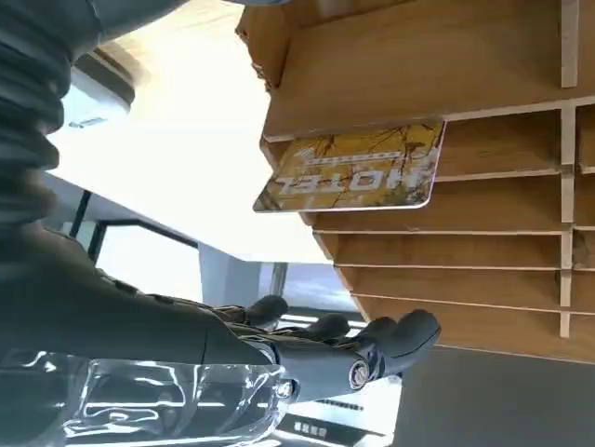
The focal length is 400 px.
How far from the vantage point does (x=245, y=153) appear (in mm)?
344

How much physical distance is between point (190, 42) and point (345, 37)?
0.379ft

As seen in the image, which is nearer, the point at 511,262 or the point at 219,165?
the point at 511,262

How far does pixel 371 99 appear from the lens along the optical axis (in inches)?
5.07

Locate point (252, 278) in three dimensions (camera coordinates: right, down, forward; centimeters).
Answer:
(-17.2, 21.6, 158.0)

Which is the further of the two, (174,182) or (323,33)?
(174,182)

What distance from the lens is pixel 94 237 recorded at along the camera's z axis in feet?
11.960

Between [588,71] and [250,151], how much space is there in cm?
26.7

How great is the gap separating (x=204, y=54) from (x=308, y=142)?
13.1 centimetres

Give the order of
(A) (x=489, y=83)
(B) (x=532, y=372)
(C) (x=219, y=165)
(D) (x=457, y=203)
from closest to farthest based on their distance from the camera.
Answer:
(A) (x=489, y=83), (D) (x=457, y=203), (B) (x=532, y=372), (C) (x=219, y=165)

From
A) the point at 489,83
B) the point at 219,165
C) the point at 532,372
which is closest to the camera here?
the point at 489,83

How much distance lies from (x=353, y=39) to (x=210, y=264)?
4.845 feet

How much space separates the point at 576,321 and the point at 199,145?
0.954 feet

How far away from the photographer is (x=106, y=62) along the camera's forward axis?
0.249m

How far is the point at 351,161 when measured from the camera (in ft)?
0.392

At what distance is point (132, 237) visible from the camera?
11.690ft

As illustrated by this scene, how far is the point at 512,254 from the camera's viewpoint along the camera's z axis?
15.4 cm

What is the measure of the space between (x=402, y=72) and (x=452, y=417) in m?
0.246

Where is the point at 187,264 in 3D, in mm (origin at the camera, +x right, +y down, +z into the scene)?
(-1042, 397, 3927)

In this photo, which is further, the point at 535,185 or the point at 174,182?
the point at 174,182

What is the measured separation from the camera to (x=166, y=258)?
12.408 feet

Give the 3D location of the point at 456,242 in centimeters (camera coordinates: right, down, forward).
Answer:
(6.8, 0.8, 16.8)

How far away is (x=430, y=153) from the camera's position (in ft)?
0.353
